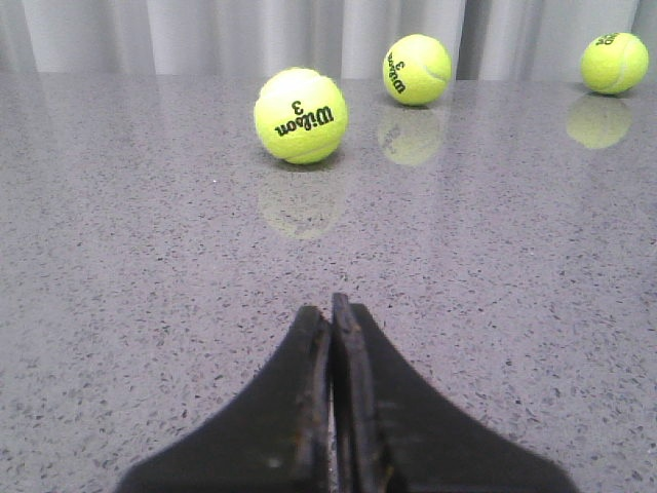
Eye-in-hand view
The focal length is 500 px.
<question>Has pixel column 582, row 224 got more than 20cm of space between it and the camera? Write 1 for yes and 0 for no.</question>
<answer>1</answer>
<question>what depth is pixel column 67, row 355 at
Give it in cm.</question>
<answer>Pixel column 67, row 355 sits about 20.1cm away.</answer>
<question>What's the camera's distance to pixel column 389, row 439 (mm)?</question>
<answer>Looks like 67mm.</answer>
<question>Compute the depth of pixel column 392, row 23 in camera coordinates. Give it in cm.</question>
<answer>Roughly 62.6cm.</answer>
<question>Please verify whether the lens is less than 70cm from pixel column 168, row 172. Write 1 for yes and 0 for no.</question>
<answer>1</answer>
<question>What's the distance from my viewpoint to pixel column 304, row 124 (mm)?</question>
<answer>That's 343mm.</answer>
